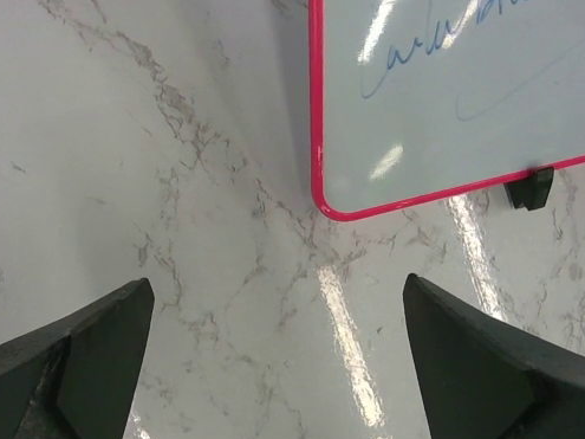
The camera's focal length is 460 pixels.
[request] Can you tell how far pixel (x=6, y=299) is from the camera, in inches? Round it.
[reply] 10 inches
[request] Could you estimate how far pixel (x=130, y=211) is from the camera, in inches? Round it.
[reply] 11 inches
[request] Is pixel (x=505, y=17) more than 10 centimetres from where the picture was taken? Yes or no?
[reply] yes
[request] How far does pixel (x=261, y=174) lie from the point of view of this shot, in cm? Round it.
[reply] 29 centimetres
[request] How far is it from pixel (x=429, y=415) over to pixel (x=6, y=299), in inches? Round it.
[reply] 9 inches
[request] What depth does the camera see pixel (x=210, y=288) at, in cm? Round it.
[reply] 28 centimetres
